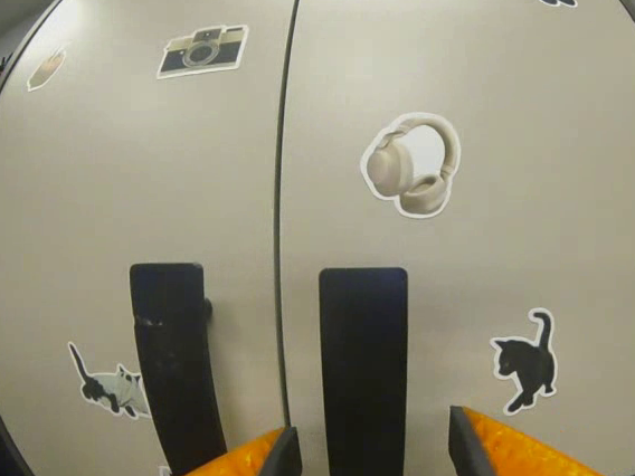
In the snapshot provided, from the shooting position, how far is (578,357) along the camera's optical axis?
0.145 m

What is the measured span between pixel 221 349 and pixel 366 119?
0.148 meters

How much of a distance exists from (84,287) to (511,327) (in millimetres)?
242

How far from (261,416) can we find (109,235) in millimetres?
141

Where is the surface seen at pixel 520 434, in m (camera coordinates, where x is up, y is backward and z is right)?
(-0.082, -0.097, 0.074)

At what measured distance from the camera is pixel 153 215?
0.179 meters

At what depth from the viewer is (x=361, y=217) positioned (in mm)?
164

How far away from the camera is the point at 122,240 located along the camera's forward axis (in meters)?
0.181

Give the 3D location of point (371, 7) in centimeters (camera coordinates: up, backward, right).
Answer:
(16.2, -17.4, 2.6)

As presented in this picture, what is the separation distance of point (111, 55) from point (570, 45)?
317mm

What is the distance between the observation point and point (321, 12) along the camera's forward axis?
177 mm

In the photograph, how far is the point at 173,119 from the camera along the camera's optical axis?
18.3cm

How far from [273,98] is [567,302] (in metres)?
0.196

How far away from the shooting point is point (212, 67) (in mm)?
182

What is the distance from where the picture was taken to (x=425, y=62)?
16.7 cm

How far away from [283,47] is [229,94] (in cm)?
4.3

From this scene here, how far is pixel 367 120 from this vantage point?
0.168 m

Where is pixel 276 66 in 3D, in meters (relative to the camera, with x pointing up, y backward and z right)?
(0.108, -0.177, -0.025)
